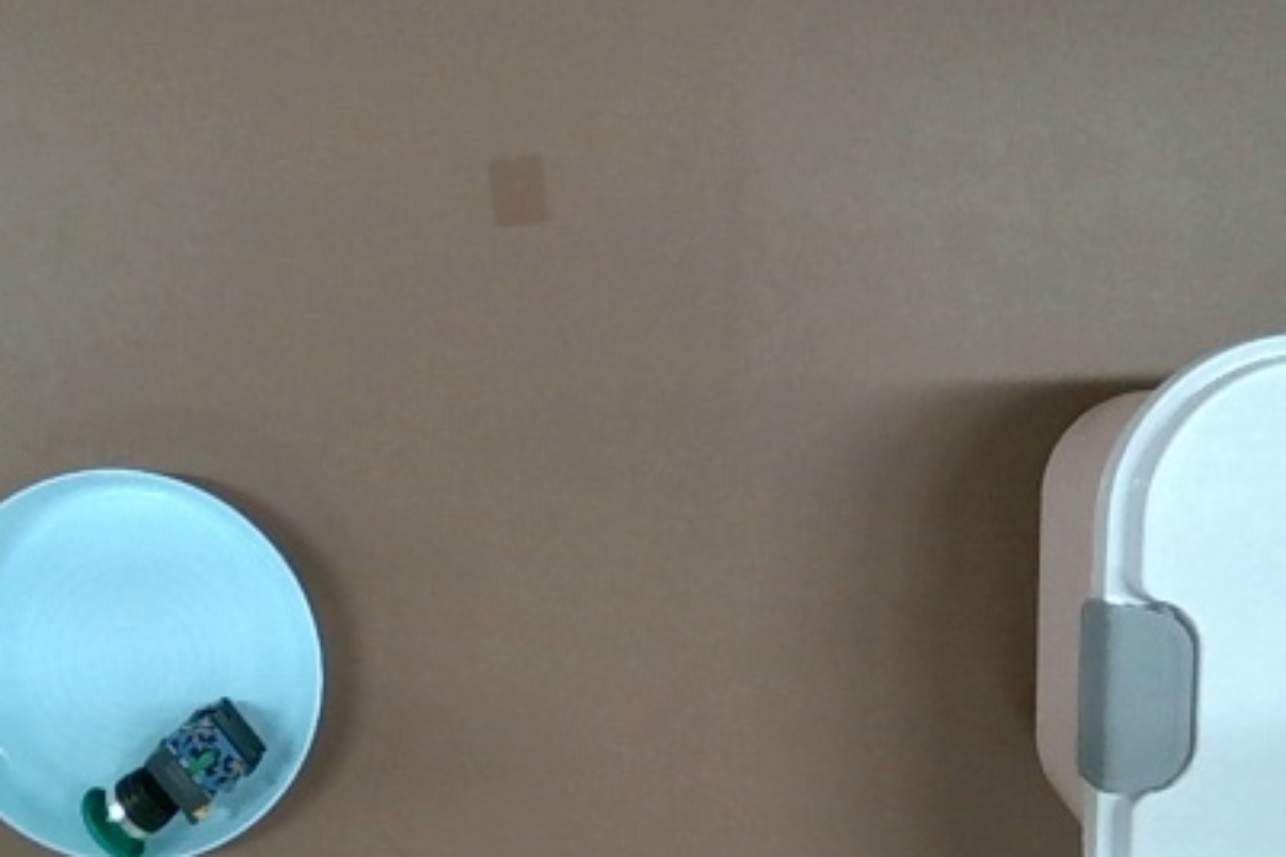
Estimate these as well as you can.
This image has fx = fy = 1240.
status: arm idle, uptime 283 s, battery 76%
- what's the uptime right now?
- 283 s
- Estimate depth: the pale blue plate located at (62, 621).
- ~57.8 cm
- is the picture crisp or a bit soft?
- a bit soft and grainy
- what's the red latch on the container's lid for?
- the latch on the lid is grey, not red, and it looks like it holds the lid shut.
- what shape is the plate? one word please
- round
